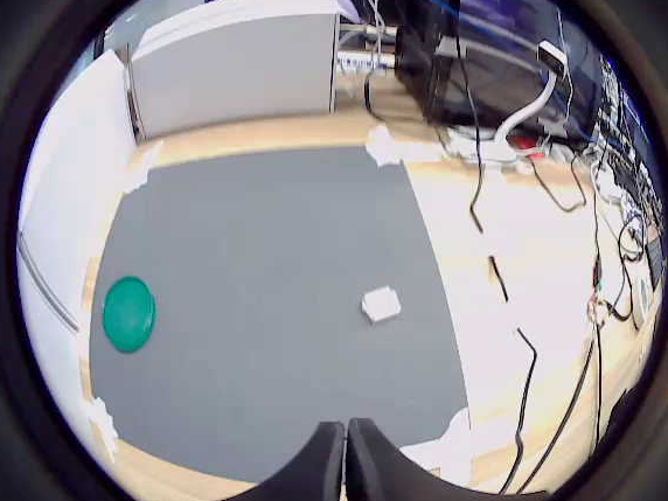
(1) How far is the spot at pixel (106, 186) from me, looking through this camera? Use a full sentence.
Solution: The z-distance from the camera to the spot at pixel (106, 186) is 13.7 in.
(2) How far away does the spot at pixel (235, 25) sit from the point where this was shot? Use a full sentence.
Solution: The depth of the spot at pixel (235, 25) is 11.9 in.
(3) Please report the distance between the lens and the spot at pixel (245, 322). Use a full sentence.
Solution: From the viewpoint of this photo, the spot at pixel (245, 322) is 10.7 in away.
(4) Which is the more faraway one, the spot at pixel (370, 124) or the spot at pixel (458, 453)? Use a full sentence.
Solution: Comparing the spot at pixel (370, 124) with the spot at pixel (458, 453), the object at greater depth is the spot at pixel (370, 124).
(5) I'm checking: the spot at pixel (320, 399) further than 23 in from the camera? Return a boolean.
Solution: false
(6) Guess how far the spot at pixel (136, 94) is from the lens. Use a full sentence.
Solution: Looking through the camera, the spot at pixel (136, 94) is about 14.1 in away.
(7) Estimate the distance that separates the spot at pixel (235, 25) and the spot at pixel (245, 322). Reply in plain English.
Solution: Straight-line distance, the spot at pixel (235, 25) to the spot at pixel (245, 322): 14.7 in.
